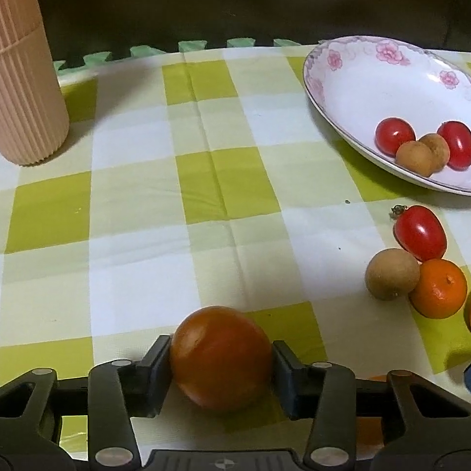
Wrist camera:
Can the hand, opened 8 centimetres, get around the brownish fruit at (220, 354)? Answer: Yep.
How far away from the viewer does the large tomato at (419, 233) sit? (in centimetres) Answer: 18.4
